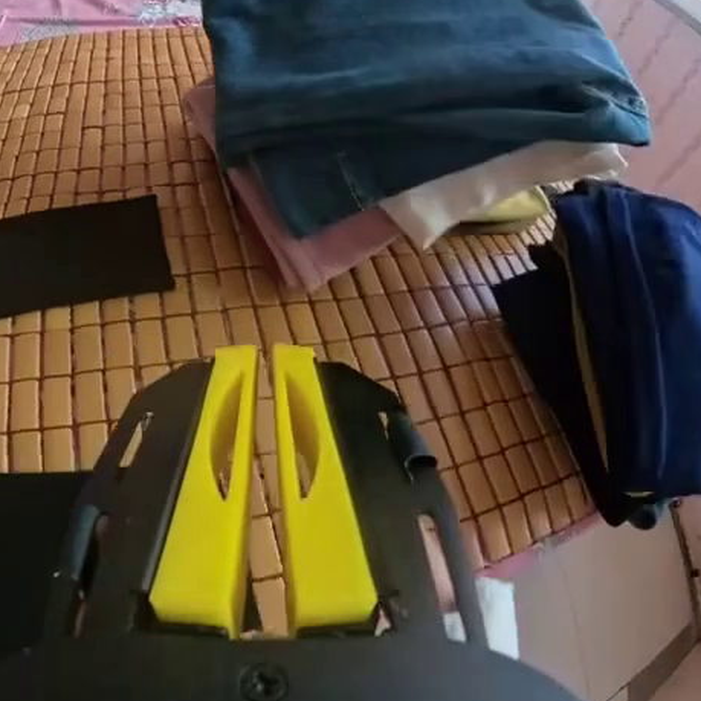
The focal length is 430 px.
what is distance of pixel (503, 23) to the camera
21.8 centimetres.
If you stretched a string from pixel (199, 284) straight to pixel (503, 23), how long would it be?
28.1 centimetres.
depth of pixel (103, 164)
34.5 centimetres.
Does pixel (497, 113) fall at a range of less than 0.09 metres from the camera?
No.
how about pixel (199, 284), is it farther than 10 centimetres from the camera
Yes.
